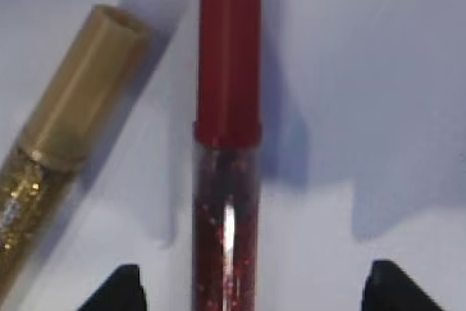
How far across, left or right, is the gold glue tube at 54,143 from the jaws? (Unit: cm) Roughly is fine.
4 cm left

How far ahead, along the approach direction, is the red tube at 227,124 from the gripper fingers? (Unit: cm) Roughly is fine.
Around 1 cm

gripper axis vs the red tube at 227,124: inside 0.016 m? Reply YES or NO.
NO

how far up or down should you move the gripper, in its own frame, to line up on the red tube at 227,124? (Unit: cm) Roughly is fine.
3 cm up

